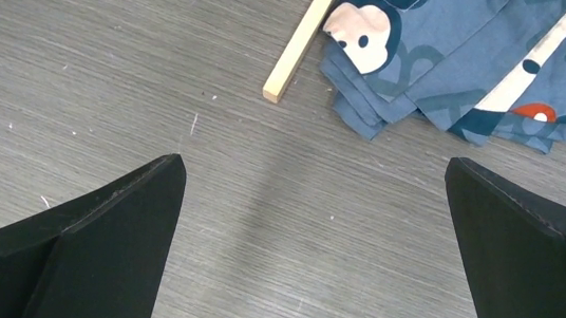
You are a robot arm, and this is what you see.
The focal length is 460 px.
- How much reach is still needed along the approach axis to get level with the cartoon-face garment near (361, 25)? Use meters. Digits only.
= 0.177
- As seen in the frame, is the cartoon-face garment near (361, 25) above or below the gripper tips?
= above
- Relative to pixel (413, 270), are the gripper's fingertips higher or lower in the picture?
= higher
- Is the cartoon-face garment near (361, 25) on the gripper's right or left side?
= right
